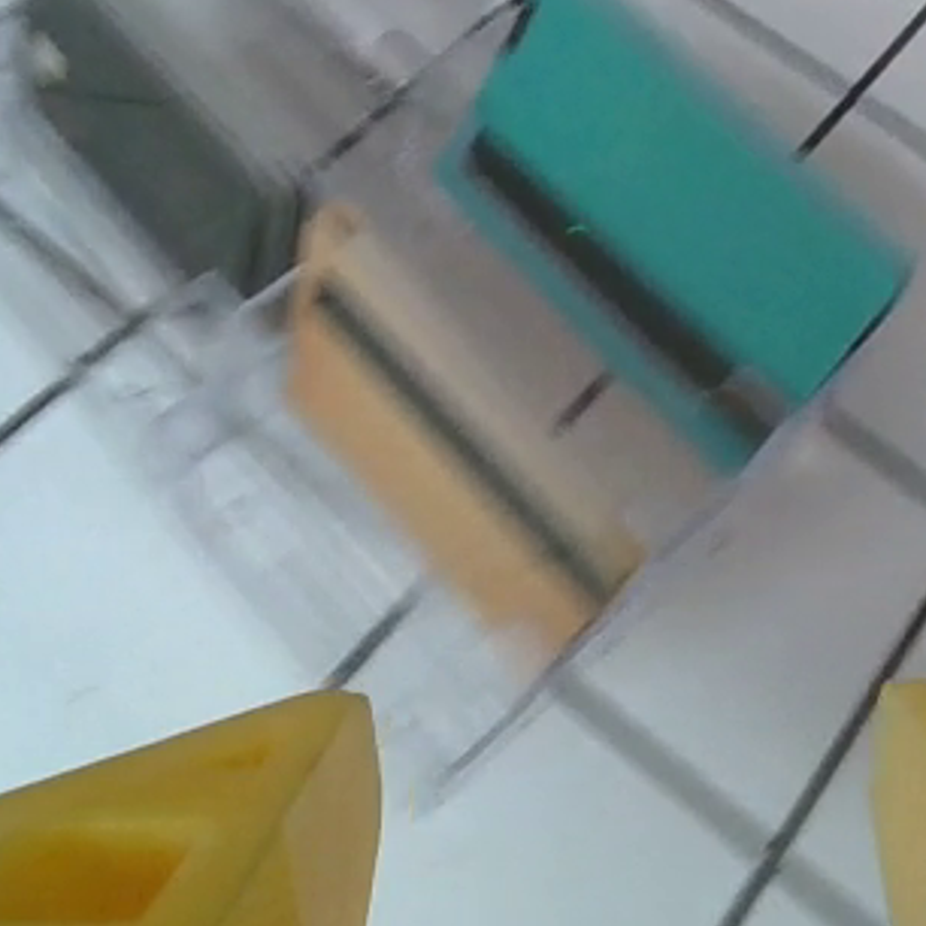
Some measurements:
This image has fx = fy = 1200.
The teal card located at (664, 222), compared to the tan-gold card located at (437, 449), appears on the right side in the image.
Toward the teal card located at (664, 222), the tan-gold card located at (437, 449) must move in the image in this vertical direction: up.
